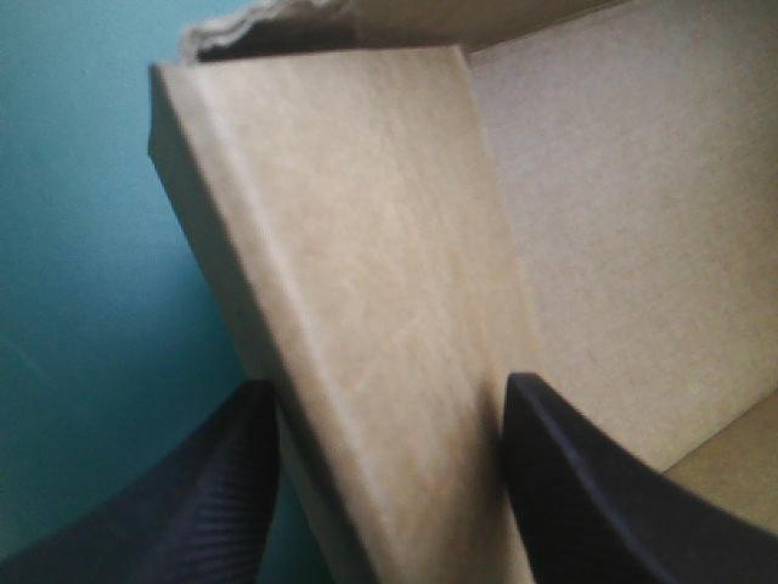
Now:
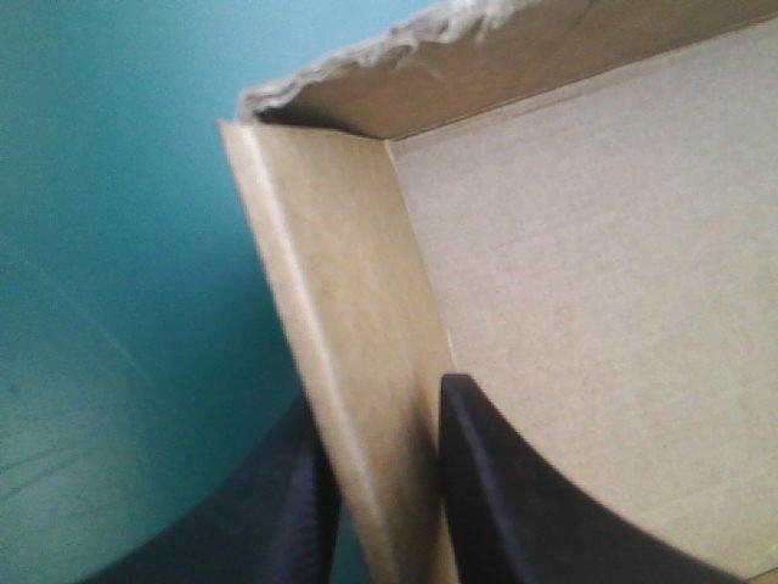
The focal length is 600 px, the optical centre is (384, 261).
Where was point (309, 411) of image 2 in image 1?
on the gripper
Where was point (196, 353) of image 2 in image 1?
[92, 357]
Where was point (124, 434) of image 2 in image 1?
[26, 435]
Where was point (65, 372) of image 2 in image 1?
out of view
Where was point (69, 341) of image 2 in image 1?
out of view
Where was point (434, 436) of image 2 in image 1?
moved
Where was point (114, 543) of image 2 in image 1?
[18, 536]
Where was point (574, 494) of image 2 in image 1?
on the gripper
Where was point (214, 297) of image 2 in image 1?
[107, 308]
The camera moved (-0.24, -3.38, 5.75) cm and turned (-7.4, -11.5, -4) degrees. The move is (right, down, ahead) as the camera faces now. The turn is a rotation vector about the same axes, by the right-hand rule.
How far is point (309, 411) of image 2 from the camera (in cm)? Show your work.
In image 1: it moves with the camera, so can't triangulate
Estimated depth ~ 10.0 cm
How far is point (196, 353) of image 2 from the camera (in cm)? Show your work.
In image 1: (92, 357)
Lens distortion: small
Corrected for the turn = (92, 357) rotated by (7.4, 11.5, 4) degrees = (229, 260)
Shift in y = 260 - 353 = -93 px
Pixels from centre = 260 - 261 = -1 px
Depth = (focal length * move down - pixels from centre * move ahead) / shift = (600 * (-3.38) - (-1) * 5.75) / (-93) = (-2028 - (-5.75)) / (-93) = -2022.25 / (-93) = 21.7 cm
